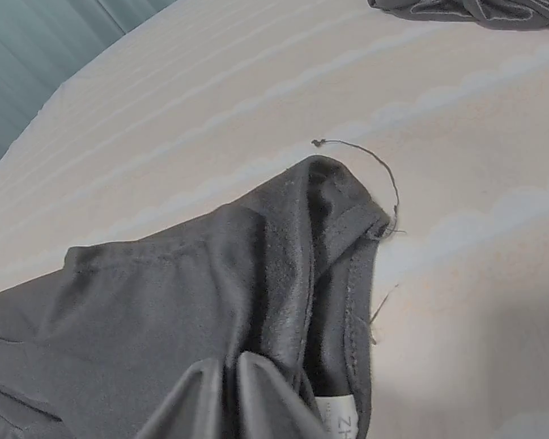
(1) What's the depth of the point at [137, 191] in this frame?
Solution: That's 215 mm.
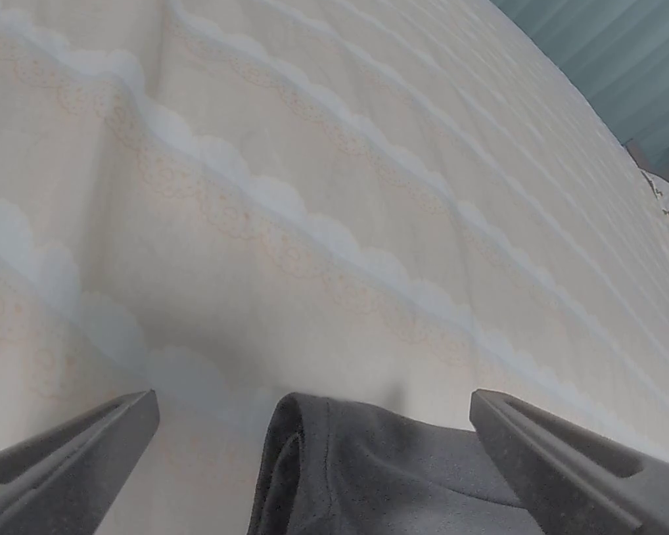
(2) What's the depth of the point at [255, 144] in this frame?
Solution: That's 140 mm.
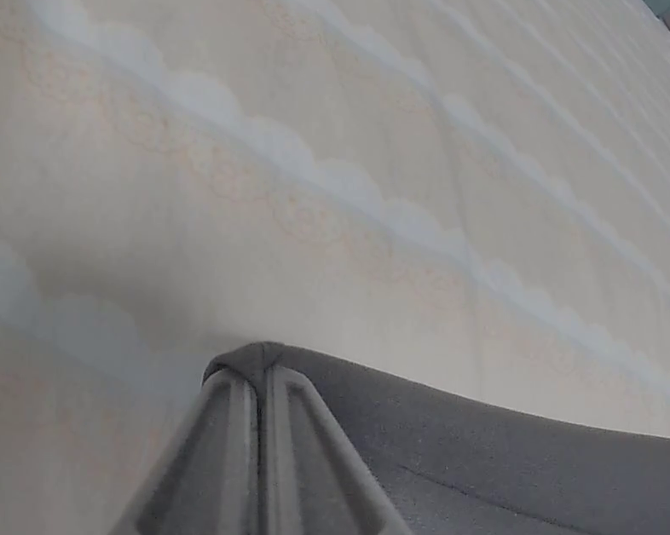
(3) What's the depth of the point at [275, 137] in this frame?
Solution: That's 138 mm.
